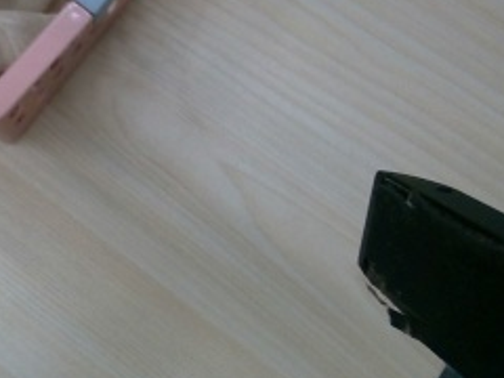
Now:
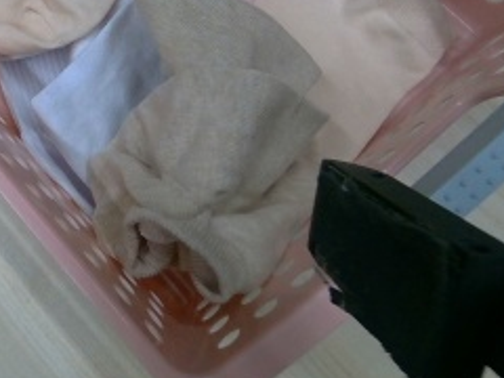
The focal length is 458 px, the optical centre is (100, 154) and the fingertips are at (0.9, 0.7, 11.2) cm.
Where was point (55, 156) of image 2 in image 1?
out of view
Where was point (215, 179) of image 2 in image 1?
out of view
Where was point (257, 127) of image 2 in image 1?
out of view
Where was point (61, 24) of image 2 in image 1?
out of view
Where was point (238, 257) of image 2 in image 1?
[0, 32]
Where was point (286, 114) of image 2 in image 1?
out of view
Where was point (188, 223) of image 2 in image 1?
out of view
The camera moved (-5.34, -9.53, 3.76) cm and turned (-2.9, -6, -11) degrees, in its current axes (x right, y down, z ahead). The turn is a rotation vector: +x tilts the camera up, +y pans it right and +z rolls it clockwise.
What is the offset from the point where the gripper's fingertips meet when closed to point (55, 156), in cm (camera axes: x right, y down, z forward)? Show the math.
In image 1: out of view, so can't triangulate
Depth by eye ≈ 20.7 cm
Right of the camera = (x − centre x) × depth ÷ focal length = (55 − 100) × 20.7 ÷ 458 = -2.0 cm
Down from the camera = (y − centre y) × depth ÷ focal length = (156 − 154) × 20.7 ÷ 458 = 0.1 cm
Offset = (right, down, depth) − fingertips = (-2.0, 0.1, 20.7) − (0.9, 0.7, 11.2) = (-2.9, -0.6, 9.5) cm
Between the fingers? no
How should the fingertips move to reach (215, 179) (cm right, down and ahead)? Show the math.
In image 1: out of view, so can't triangulate
Depth by eye ≈ 15.3 cm
Right of the camera = (x − centre x) × depth ÷ focal length = (215 − 100) × 15.3 ÷ 458 = 3.8 cm
Down from the camera = (y − centre y) × depth ÷ focal length = (179 − 154) × 15.3 ÷ 458 = 0.8 cm
Offset = (right, down, depth) − fingertips = (3.8, 0.8, 15.3) − (0.9, 0.7, 11.2) = (2.9, 0.1, 4.1) cm
Between the fingers? no
